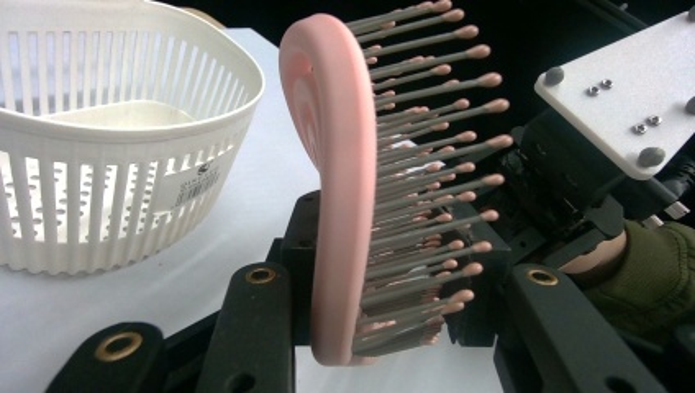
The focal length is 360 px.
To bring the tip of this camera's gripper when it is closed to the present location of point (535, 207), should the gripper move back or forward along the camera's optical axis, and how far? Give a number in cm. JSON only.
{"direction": "forward", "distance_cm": 6.0}

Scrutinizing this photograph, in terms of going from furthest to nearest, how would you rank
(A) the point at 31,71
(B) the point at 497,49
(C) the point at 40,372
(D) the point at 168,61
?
(B) the point at 497,49
(D) the point at 168,61
(A) the point at 31,71
(C) the point at 40,372

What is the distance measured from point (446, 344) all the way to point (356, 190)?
25.4 centimetres

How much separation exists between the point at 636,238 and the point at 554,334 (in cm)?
24.0

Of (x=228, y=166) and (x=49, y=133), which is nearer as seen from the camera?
(x=49, y=133)

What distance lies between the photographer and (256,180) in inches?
11.94

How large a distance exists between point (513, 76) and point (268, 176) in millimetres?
1084

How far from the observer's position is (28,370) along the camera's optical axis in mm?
150

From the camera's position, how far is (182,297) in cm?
20.3

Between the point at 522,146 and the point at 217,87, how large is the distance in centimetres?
20.2

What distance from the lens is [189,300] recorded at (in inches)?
8.01

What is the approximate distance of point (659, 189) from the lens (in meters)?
0.162

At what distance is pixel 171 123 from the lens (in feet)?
0.890

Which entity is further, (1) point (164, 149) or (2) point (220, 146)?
(2) point (220, 146)

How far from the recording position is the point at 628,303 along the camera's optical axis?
235 mm

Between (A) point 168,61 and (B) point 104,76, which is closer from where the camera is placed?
(B) point 104,76

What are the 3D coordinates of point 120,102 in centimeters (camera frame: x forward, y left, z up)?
(24.7, 15.9, 6.6)

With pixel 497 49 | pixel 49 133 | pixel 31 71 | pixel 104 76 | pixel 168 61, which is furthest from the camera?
pixel 497 49

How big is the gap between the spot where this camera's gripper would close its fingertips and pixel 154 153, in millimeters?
100

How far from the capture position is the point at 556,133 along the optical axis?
5.97 inches

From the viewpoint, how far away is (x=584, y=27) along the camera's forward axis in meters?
1.009

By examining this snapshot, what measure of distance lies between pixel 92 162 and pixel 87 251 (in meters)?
0.062

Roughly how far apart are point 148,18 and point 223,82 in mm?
57

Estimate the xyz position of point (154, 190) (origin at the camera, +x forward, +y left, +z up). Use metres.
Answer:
(0.167, 0.091, 0.003)

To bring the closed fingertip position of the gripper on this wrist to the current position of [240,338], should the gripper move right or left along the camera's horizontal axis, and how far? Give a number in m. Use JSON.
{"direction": "left", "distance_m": 0.026}

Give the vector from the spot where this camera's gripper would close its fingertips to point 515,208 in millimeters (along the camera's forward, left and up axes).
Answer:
(72, -78, 1)

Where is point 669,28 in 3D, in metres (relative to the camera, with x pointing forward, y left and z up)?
(0.147, -0.134, 0.070)
